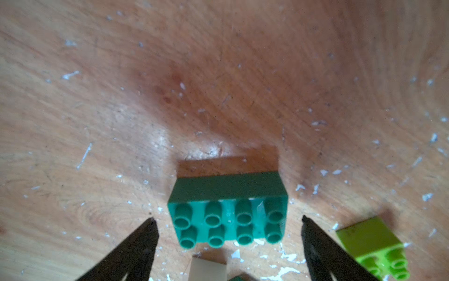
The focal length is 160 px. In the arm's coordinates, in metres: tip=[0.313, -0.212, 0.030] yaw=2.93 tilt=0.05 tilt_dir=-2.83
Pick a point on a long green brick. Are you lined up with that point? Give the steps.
Long green brick: pixel (228, 207)
Spot straight below the gripper: (227, 225)
Error right in the picture ≈ 0.001 m
Error up in the picture ≈ 0.018 m
Picture right, in the arm's axes = (cos(yaw), sin(yaw)) = (cos(2.93), sin(2.93)) = (-0.978, 0.210)
Picture up, in the arm's axes = (-sin(yaw), cos(yaw)) = (-0.210, -0.978)
Move = error right × picture right + error up × picture up = 0.001 × (-0.978, 0.210) + 0.018 × (-0.210, -0.978) = (-0.005, -0.017) m
Target = tip + move = (0.313, -0.212) + (-0.005, -0.017) = (0.308, -0.229) m
Distance to move = √((-0.005)² + (-0.017)²) = 0.018 m
Lined up (within 0.02 m)? 0.018 < 0.02, so yes
